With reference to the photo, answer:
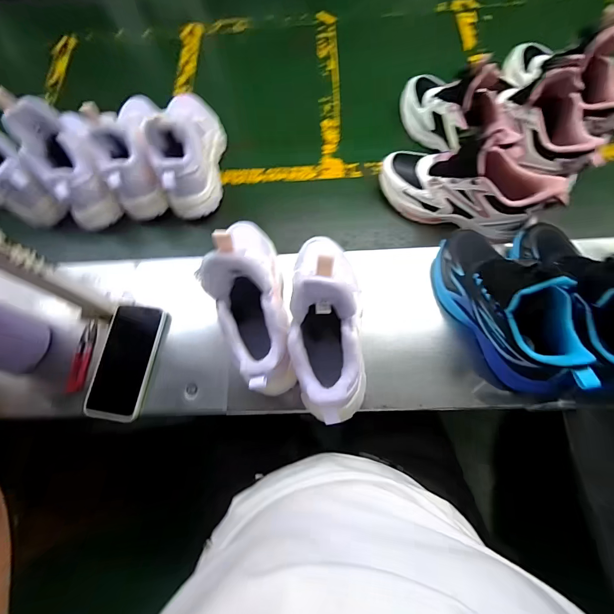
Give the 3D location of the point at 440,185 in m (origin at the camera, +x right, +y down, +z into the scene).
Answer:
(0.197, -0.180, 0.494)

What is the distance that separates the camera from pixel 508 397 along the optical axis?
42.5 cm

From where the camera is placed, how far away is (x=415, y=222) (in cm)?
55.6

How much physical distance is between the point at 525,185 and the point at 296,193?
1.140ft

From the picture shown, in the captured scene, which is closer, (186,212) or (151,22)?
(186,212)

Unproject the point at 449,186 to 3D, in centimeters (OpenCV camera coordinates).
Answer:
(20.6, -17.4, 48.2)

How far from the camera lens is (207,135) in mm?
593

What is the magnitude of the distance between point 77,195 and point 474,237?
1.946ft

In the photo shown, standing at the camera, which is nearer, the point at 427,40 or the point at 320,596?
the point at 320,596

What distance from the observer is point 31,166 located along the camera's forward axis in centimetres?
52.2

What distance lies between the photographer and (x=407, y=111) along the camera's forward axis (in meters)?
0.61

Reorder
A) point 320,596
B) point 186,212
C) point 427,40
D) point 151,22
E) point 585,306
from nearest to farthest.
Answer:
point 320,596, point 585,306, point 186,212, point 427,40, point 151,22

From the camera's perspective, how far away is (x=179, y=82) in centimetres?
72.1

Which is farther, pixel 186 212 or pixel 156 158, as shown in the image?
pixel 186 212

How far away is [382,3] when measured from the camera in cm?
74.6

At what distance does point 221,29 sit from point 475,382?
91.1 cm

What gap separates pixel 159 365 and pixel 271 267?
0.740 feet

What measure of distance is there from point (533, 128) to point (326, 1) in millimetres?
586

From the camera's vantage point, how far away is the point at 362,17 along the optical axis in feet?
2.49

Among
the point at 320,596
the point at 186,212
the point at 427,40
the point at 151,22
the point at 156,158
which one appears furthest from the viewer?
the point at 151,22

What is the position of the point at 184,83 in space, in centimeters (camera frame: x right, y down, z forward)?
(-26.3, -48.1, 71.9)

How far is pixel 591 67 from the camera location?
512mm

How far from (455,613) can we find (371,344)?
0.33 m
